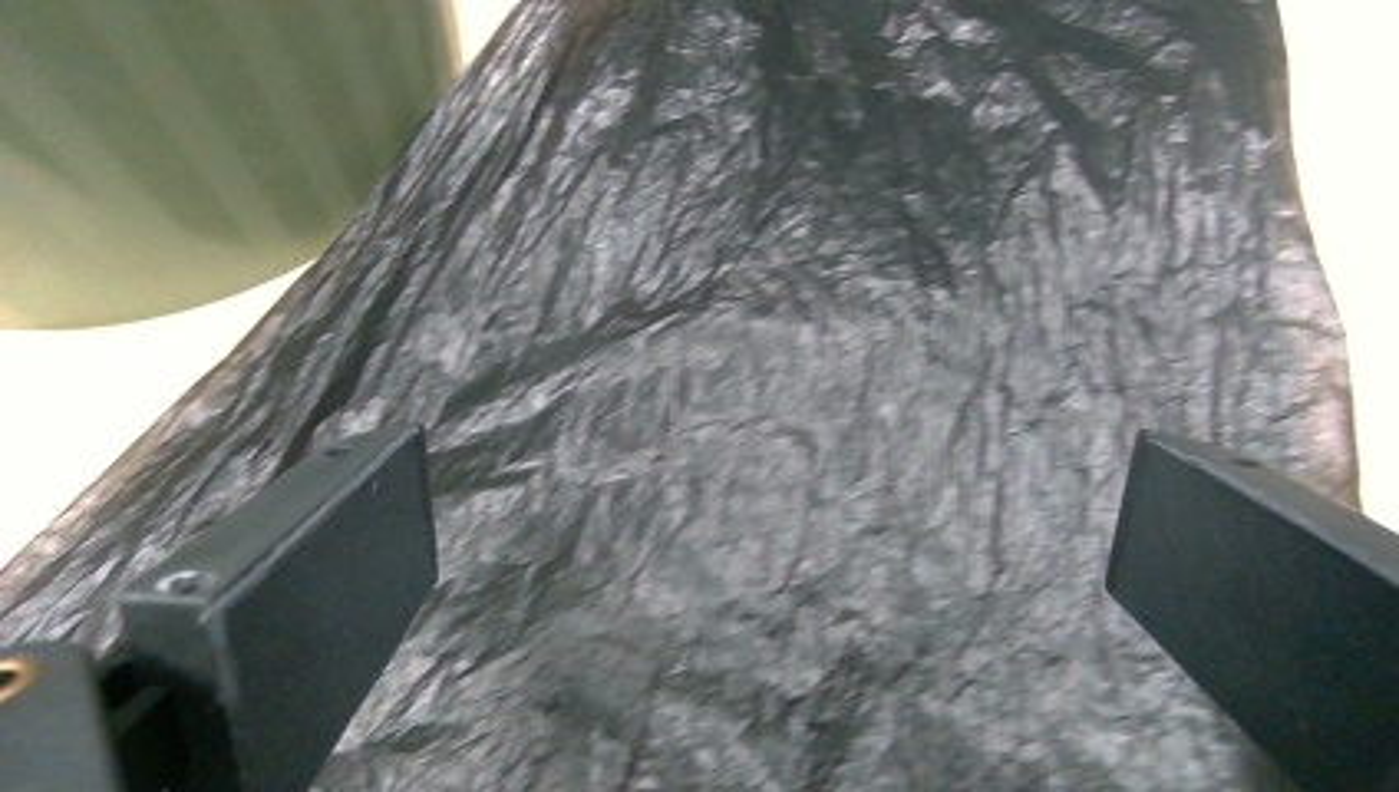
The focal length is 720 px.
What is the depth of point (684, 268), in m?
0.177
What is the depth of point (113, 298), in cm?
16.4
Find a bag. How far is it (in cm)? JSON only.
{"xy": [826, 410], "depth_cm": 15.8}
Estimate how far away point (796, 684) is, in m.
0.133
